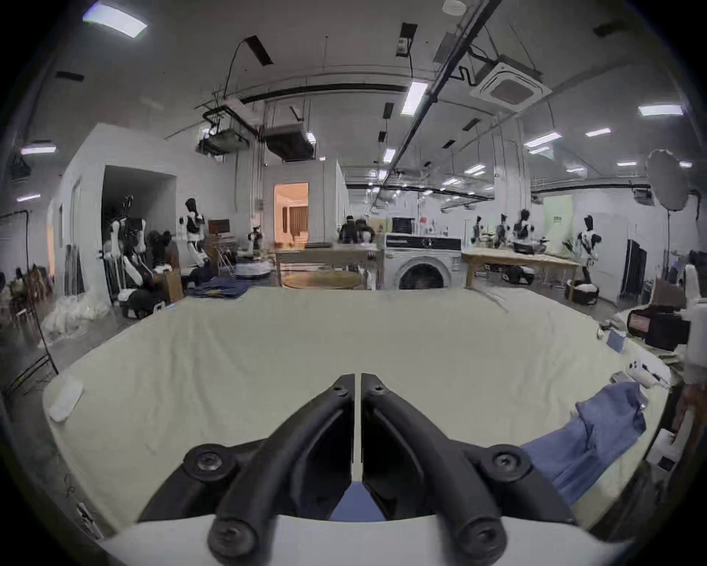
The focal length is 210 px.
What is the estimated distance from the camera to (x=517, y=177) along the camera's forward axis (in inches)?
185.98

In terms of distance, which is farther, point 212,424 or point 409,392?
point 409,392

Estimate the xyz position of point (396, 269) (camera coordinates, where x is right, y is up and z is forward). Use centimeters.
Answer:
(29.9, 10.0, 144.6)

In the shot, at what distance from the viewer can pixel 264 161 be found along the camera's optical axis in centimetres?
549.9

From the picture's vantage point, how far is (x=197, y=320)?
60.0 cm

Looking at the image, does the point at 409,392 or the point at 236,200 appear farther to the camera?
the point at 236,200

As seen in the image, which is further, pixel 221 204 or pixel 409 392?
pixel 221 204

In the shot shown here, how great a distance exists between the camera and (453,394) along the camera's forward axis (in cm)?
33.9

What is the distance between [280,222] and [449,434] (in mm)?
7045

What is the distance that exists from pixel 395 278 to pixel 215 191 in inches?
220.45

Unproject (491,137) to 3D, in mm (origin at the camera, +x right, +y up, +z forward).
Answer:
(4596, 4885, 4865)

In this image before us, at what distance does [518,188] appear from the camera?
481.4cm

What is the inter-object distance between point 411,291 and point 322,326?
56.4 cm

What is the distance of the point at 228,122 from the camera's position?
3.558 m

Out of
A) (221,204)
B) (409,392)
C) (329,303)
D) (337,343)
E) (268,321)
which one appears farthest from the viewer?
(221,204)

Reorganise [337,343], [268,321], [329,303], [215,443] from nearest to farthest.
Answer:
[215,443]
[337,343]
[268,321]
[329,303]

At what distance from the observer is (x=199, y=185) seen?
12.812 ft

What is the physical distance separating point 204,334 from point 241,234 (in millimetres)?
5799

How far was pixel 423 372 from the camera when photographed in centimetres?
41.5

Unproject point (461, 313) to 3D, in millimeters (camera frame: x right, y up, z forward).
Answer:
(411, -114, 728)

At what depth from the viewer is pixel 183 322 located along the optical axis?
0.573 m

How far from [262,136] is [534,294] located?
5925mm

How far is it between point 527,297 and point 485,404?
36.45 inches
